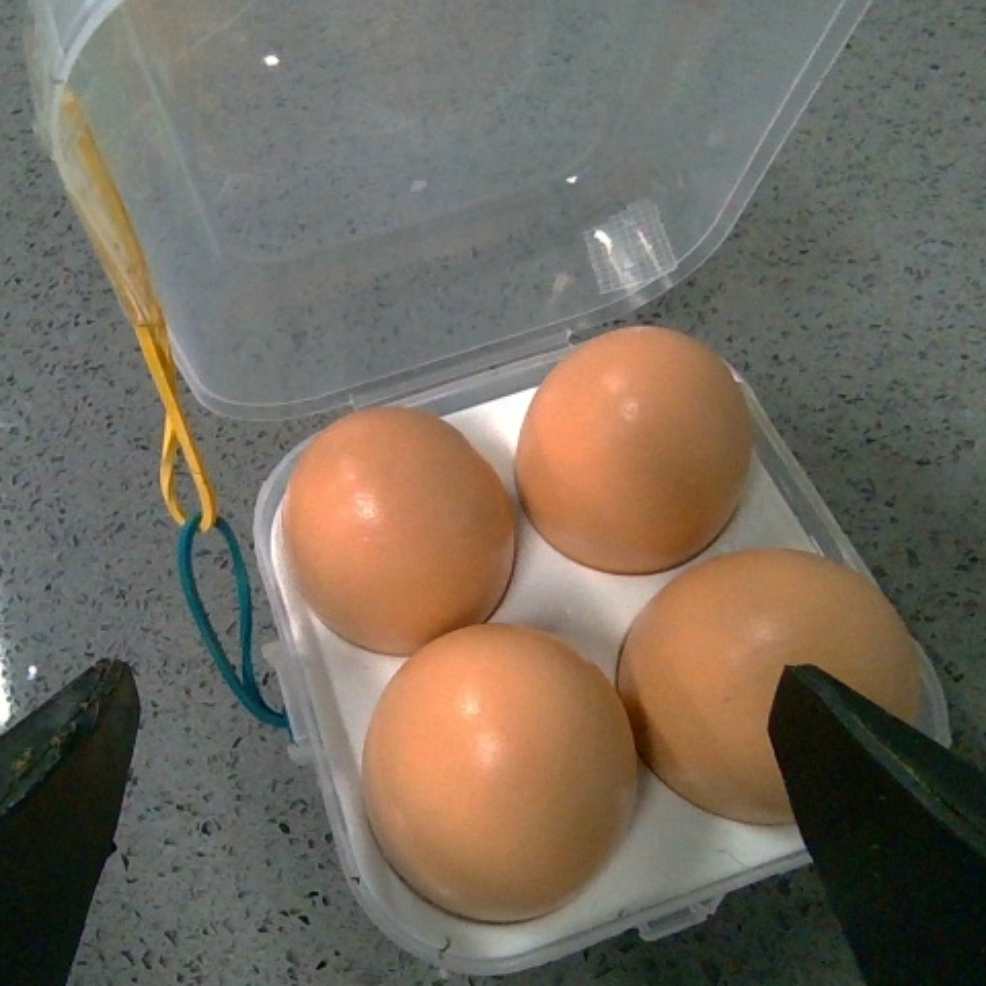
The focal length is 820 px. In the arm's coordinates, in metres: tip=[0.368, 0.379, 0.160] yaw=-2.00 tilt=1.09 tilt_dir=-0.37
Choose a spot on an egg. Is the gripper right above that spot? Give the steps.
Egg: pixel (500, 773)
Spot straight below the gripper: (440, 730)
Error right in the picture ≈ 0.008 m
Error up in the picture ≈ -0.006 m
Picture right, in the arm's axes = (cos(yaw), sin(yaw)) = (cos(-2.00), sin(-2.00)) = (-0.416, -0.909)
Picture up, in the arm's axes = (-sin(yaw), cos(yaw)) = (0.909, -0.416)
Move = error right × picture right + error up × picture up = 0.008 × (-0.416, -0.909) + (-0.006) × (0.909, -0.416) = (-0.009, -0.005) m
Goal = tip + move = (0.368, 0.379) + (-0.009, -0.005) = (0.359, 0.374) m
Length of the move = √((-0.009)² + (-0.005)²) = 0.010 m
Lined up (within 0.02 m)? 0.010 < 0.02, so yes
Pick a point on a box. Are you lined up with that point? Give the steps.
Box: pixel (570, 596)
Spot straight below the gripper: (440, 730)
Error right in the picture ≈ 0.025 m
Error up in the picture ≈ 0.030 m
Picture right, in the arm's axes = (cos(yaw), sin(yaw)) = (cos(-2.00), sin(-2.00)) = (-0.416, -0.909)
Picture up, in the arm's axes = (-sin(yaw), cos(yaw)) = (0.909, -0.416)
Move = error right × picture right + error up × picture up = 0.025 × (-0.416, -0.909) + 0.030 × (0.909, -0.416) = (0.017, -0.035) m
Goal = tip + move = (0.368, 0.379) + (0.017, -0.035) = (0.385, 0.344) m
Length of the move = √(0.017² + (-0.035)²) = 0.039 m
Lined up (within 0.02 m)? 0.039 ≥ 0.02, so no
